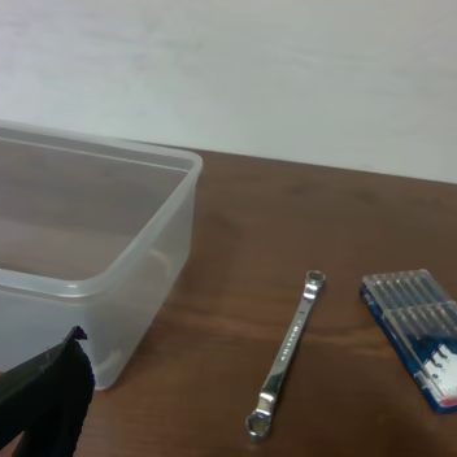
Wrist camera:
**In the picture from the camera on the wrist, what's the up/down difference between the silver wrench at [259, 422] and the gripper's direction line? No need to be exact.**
down by 15 cm

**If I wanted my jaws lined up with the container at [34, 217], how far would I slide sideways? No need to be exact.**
left by 25 cm

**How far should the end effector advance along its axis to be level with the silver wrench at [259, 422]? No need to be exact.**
about 12 cm

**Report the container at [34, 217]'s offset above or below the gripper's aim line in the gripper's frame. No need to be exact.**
down by 10 cm

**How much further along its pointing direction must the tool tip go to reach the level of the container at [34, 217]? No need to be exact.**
about 30 cm

